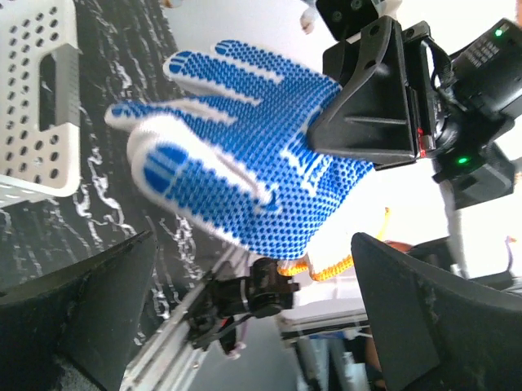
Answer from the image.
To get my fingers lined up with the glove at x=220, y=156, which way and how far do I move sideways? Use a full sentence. Relative to the jaws, the side-to-side position of the glove at x=220, y=156 is 0.6 inches left.
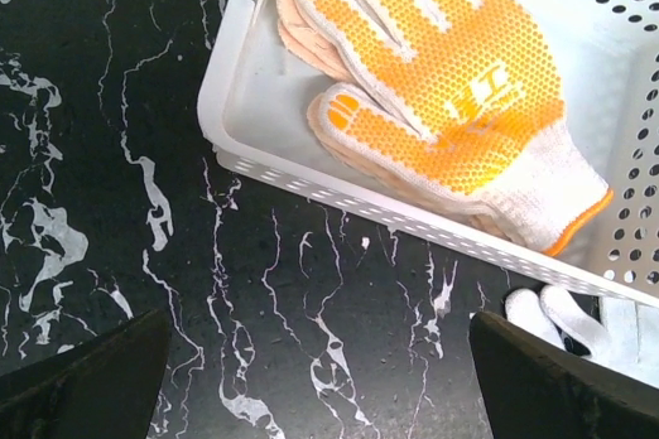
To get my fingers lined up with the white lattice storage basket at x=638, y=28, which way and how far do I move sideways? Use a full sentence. Relative to the jaws, the side-to-side position of the white lattice storage basket at x=638, y=28 is 8.8 inches right.
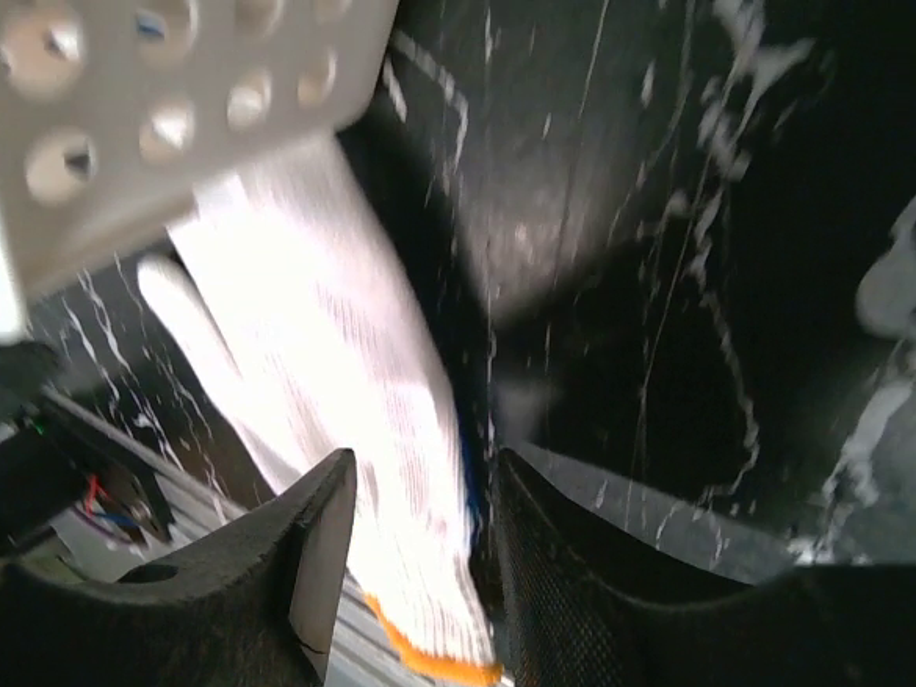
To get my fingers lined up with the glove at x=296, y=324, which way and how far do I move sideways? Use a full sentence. Relative to the jaws, the side-to-side position of the glove at x=296, y=324 is 1.4 inches left.
